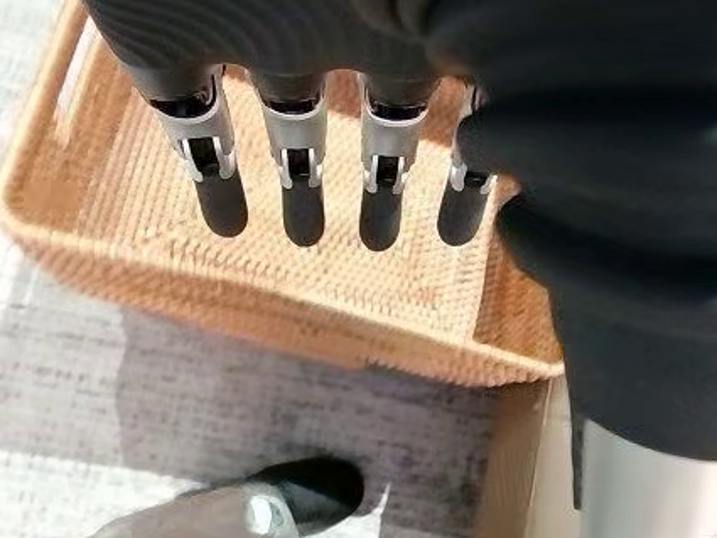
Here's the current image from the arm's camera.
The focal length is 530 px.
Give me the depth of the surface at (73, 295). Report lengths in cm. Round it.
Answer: 51 cm
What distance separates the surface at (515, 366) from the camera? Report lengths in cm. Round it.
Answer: 37 cm
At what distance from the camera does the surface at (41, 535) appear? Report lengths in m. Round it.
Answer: 0.43 m
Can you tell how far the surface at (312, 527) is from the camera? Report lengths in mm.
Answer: 473 mm
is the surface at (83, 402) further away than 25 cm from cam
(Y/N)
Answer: Y
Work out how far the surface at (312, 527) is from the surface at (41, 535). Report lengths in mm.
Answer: 247 mm
